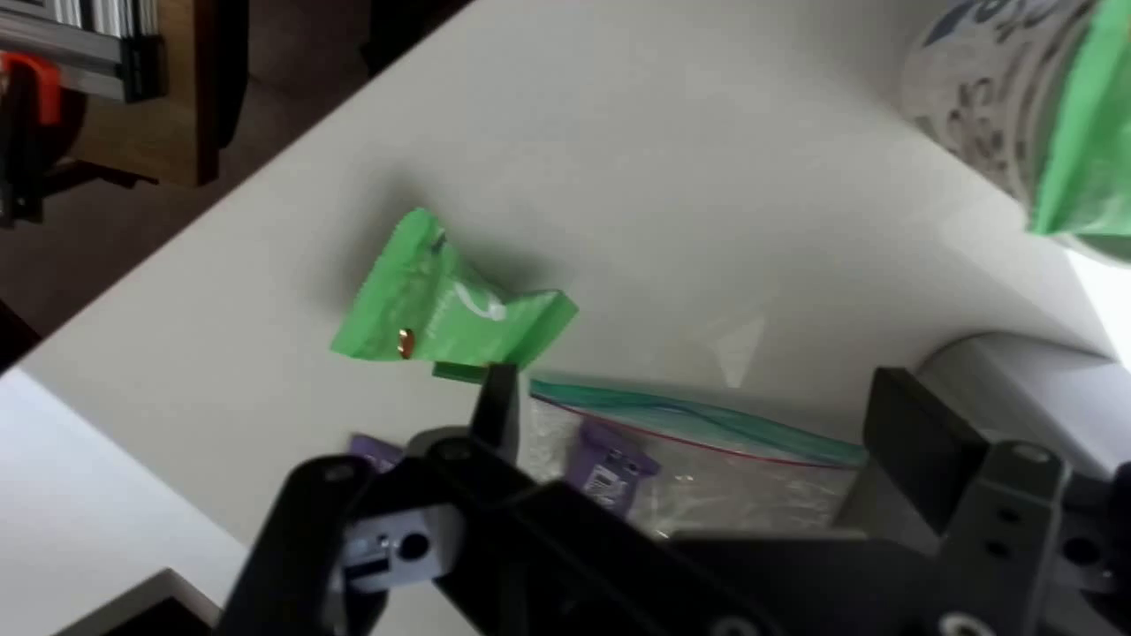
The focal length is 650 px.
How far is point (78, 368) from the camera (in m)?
0.366
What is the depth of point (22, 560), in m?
0.434
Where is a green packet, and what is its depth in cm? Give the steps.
Pixel: (451, 304)
Opposite edges: (368, 273), (524, 368)
Size in the image = √((524 - 368)² + (368 - 273)²) = 183 px
True size ≈ 8.7 cm
Depth = focal length · true size / size in the image = 650 · 8.7 / 183 = 30.9 cm
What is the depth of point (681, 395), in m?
0.353
